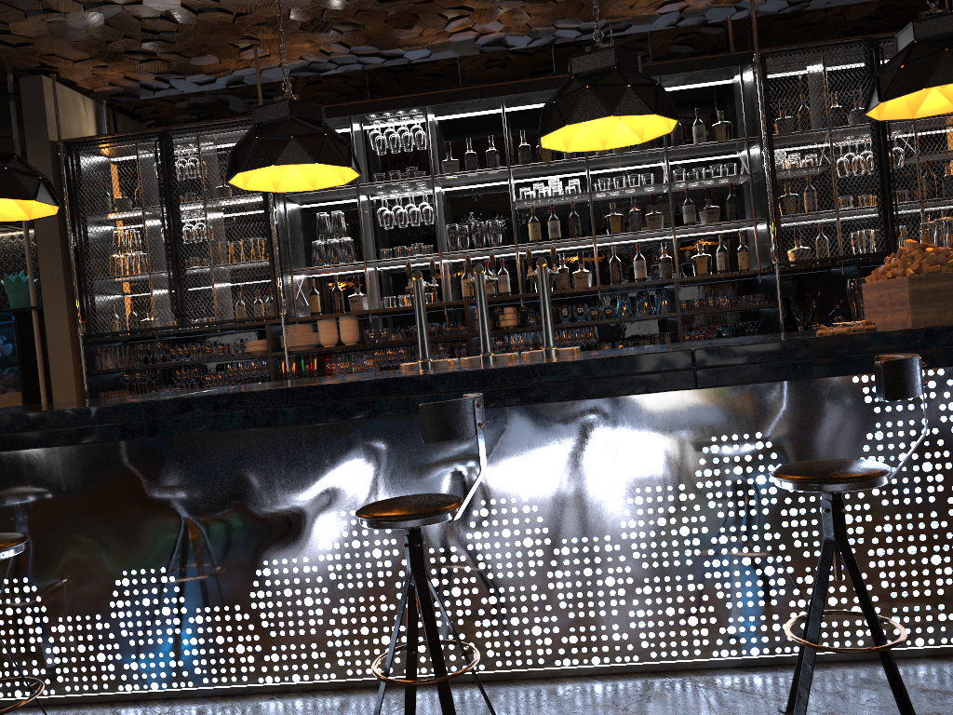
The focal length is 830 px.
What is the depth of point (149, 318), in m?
6.399
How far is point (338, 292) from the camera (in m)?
6.240
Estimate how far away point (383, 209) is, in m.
6.116
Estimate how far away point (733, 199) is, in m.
5.954
